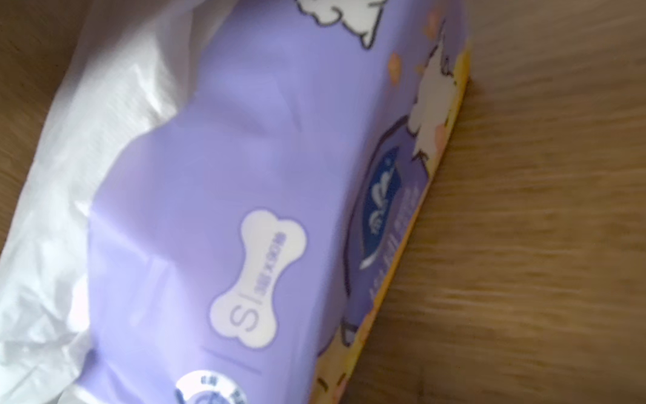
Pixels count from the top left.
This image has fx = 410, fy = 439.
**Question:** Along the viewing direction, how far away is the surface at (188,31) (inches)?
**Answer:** 3.5

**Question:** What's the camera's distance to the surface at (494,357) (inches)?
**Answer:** 4.0

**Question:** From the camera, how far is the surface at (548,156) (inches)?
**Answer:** 4.8

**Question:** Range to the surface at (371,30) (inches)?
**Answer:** 3.4

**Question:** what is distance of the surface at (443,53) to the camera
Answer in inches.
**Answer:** 4.3

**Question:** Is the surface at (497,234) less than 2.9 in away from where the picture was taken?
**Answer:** Nope

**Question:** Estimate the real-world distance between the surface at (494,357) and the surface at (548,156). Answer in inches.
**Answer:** 2.1

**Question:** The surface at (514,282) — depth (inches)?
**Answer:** 4.3

